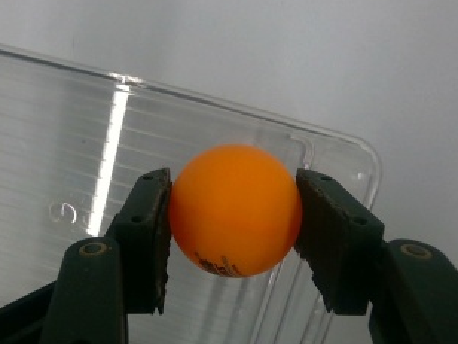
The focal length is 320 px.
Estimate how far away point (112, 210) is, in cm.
18.9
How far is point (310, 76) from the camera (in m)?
0.17
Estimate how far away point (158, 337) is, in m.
0.20
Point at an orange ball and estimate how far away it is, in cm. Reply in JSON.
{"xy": [234, 209], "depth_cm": 7.6}
